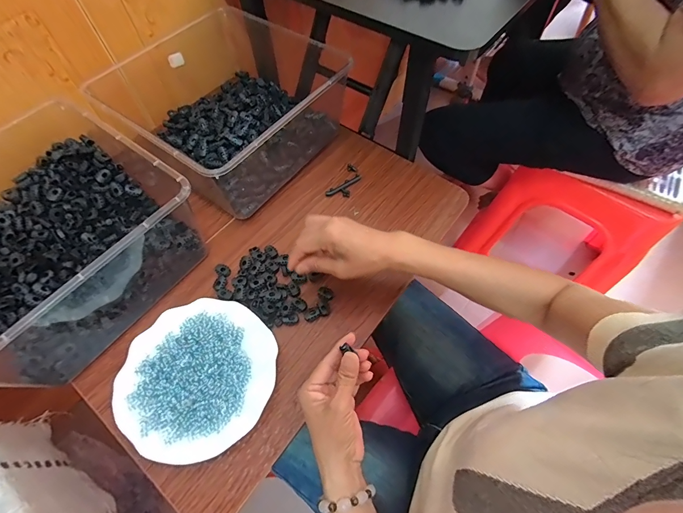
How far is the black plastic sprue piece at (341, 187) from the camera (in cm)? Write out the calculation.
Endpoints: (326, 196), (361, 176)
Real span: about 6.9 cm
Span in the image = sqrt((361 - 326)^2 + (196 - 176)^2) = 40 px
Focal length: about 340 px
Distance from the camera = focal length * real span / span in the image = 340 * 6.9 / 40 = 58.6 cm
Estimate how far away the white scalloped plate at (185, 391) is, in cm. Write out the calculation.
Endpoints: (113, 381), (275, 381)
Real span: about 20.0 cm
Span in the image = 275 - 113 = 162 px
Distance from the camera = focal length * real span / span in the image = 340 * 20.0 / 162 = 42.0 cm
